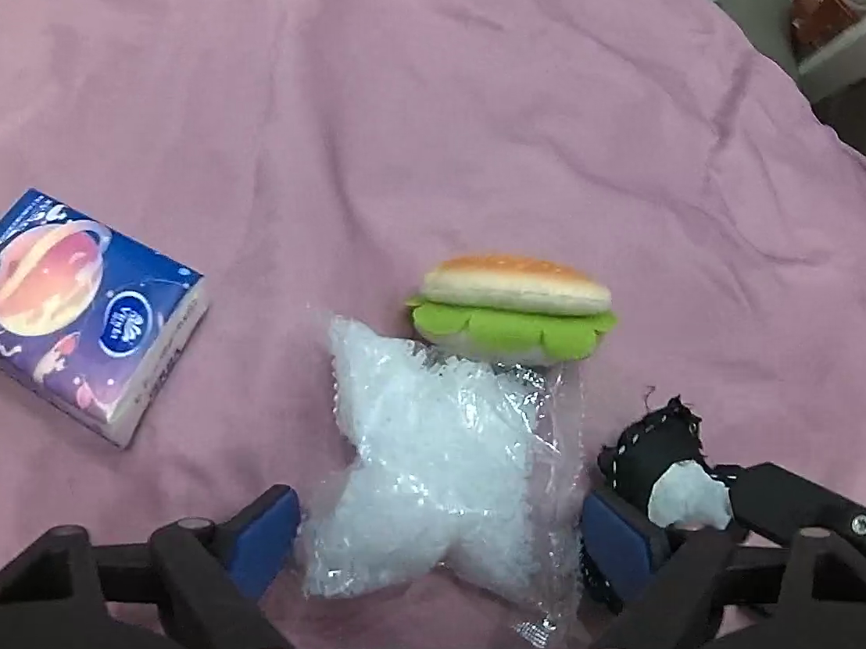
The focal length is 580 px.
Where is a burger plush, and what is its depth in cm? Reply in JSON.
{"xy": [516, 310], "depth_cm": 16.7}
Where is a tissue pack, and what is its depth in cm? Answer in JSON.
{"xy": [81, 313], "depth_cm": 13.6}
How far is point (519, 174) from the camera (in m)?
0.221
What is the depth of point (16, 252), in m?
0.136
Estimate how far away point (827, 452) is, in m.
0.210
